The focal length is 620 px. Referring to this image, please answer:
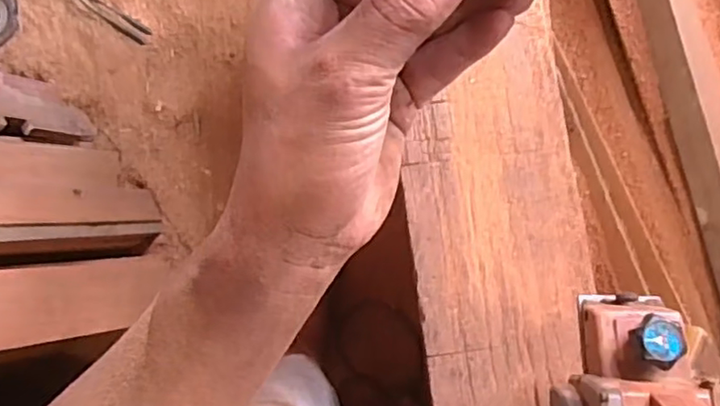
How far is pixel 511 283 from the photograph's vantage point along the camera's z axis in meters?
0.695

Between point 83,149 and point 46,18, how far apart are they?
360 mm

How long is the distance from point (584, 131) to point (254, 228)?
736 mm

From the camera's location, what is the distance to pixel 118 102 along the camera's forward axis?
146.2 centimetres

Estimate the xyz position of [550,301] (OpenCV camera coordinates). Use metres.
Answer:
(0.214, 0.110, 0.693)

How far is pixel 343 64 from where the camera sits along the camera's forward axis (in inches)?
8.19

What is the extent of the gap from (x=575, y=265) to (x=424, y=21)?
22.00 inches

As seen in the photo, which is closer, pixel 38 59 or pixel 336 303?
pixel 336 303

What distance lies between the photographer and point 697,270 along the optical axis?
0.805 meters

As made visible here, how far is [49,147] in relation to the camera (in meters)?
1.311

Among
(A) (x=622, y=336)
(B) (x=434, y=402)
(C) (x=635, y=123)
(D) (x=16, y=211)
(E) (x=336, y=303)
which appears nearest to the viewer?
(A) (x=622, y=336)

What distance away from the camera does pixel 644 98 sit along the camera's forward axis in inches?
33.14

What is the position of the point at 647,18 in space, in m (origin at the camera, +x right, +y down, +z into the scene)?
(0.382, -0.245, 0.818)

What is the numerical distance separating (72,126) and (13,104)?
140mm

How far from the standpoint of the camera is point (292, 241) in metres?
0.231

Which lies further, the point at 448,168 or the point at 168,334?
the point at 448,168

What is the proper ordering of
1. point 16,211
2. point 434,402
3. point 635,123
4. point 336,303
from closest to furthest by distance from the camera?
1. point 434,402
2. point 635,123
3. point 16,211
4. point 336,303

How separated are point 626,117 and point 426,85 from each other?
689 millimetres

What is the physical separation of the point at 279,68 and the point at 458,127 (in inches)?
20.35

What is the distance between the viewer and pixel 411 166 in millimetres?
711

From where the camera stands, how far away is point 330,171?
0.707ft

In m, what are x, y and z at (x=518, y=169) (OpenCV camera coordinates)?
(0.183, -0.039, 0.714)

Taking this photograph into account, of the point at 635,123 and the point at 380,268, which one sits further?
the point at 380,268
